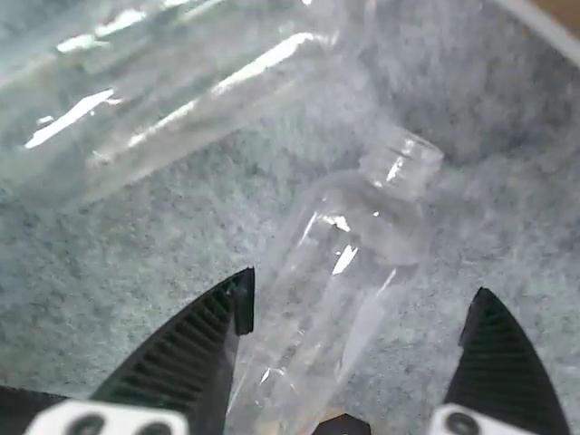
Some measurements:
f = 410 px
**Question:** Give the depth of the surface at (91, 365) relative to the camera.
**Answer:** 17.2 centimetres

**Question:** What distance is the surface at (44, 256) from the camera at?
**Answer:** 15.2 centimetres

**Question:** At what distance from the camera does the surface at (508, 122) appear?
**Answer:** 12.8 centimetres

